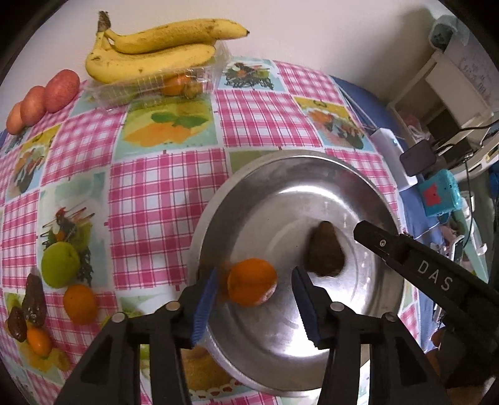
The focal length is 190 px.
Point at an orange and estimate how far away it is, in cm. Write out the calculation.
Position in the image: (251, 282)
Edges: (226, 282), (277, 282)
Size in pixels = 277 - 226 = 51 px
Real size ≈ 3.9 cm
Depth = focal length · real size / size in pixels = 190 · 3.9 / 51 = 14.5 cm
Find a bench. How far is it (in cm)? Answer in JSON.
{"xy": [162, 193], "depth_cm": 16.4}
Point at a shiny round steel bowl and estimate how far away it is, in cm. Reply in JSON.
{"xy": [367, 187], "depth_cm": 19.1}
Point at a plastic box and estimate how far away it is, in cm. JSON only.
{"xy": [159, 84], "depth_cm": 16.9}
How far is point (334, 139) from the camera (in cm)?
23.5
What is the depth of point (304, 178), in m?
0.192
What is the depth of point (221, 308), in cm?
14.0
